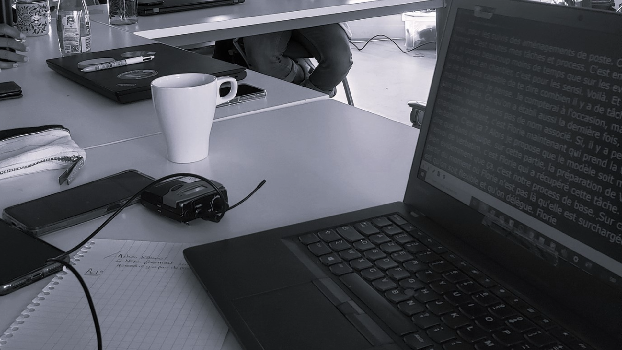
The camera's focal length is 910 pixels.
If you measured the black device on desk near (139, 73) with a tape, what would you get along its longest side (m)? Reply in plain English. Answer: The longest visible dimension of the black device on desk near (139, 73) is 0.308 metres.
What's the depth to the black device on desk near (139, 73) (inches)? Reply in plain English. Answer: The black device on desk near (139, 73) is at a depth of 56.6 inches.
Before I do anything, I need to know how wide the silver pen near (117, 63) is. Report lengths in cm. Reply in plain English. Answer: The breadth of the silver pen near (117, 63) is about 0.9 centimetres.
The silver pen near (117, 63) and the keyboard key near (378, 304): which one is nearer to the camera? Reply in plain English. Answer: Of the silver pen near (117, 63) and the keyboard key near (378, 304), the lower depth value goes to the keyboard key.
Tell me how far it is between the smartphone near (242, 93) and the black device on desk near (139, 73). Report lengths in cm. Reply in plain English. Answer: Measured in 3D, the distance from the smartphone near (242, 93) to the black device on desk near (139, 73) is 17.1 centimetres.
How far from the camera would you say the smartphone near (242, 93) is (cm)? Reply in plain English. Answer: From the lens, the smartphone near (242, 93) is about 141.0 centimetres away.
